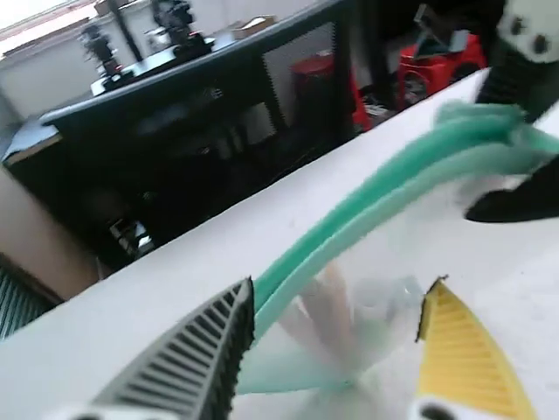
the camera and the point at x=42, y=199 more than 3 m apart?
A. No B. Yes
A
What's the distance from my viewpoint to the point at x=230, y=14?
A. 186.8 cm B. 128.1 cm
A
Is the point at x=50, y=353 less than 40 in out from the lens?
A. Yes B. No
A
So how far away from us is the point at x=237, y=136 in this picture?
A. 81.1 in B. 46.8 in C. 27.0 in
C
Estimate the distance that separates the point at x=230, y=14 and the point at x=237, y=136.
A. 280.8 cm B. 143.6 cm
B
